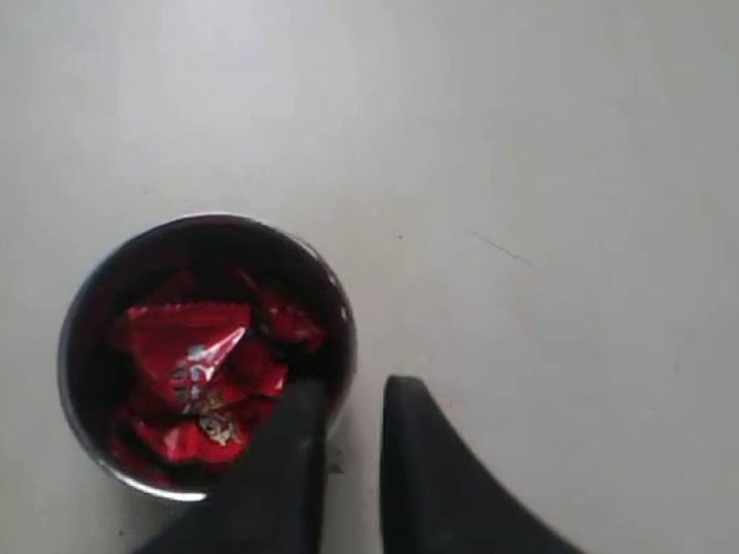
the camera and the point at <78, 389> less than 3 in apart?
no
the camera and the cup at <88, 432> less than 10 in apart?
yes
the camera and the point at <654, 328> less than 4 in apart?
no
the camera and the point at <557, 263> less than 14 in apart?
yes
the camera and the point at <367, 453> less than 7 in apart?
no
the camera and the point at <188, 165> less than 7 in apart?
no
